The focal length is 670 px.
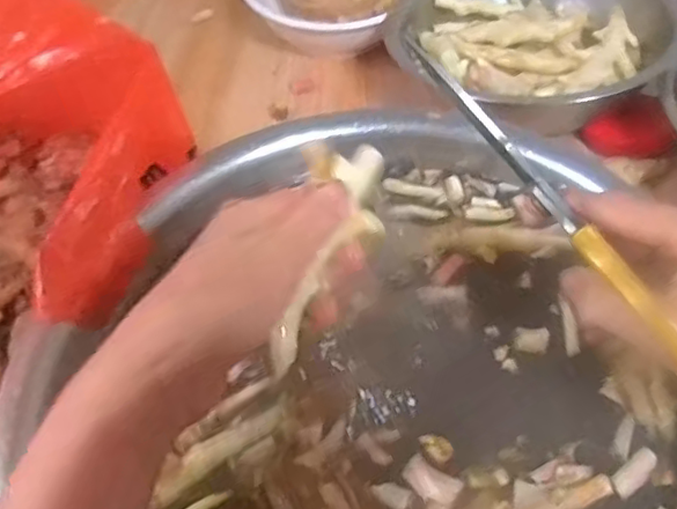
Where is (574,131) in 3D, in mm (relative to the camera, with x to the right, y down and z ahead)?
(222, -115, 596)

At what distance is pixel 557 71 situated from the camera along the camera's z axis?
591mm

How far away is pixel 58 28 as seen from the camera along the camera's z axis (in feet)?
1.061

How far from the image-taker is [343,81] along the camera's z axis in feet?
2.232

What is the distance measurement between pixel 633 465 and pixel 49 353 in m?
0.299

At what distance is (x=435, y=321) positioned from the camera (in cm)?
39.8

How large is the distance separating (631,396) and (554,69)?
1.136 feet

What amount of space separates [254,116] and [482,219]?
0.297m

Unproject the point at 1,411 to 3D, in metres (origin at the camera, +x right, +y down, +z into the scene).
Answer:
(-0.154, 0.070, 0.353)

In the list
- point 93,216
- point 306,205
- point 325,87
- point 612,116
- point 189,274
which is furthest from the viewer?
point 325,87

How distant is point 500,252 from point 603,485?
15.1cm

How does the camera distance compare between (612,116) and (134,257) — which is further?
(612,116)

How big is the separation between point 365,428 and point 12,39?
248 millimetres

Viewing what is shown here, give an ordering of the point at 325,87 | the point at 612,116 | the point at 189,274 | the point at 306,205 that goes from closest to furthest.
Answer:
the point at 189,274 → the point at 306,205 → the point at 612,116 → the point at 325,87

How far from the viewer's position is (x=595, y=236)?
28.6 cm

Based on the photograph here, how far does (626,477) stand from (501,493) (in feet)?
0.204

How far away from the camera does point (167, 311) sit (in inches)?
11.24

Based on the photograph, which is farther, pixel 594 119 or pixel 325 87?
pixel 325 87

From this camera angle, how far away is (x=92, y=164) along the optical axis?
0.405m

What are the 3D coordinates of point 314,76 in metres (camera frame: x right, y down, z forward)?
(-0.025, -0.185, 0.684)

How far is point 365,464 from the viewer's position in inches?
13.88

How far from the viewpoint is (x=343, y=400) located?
14.46 inches
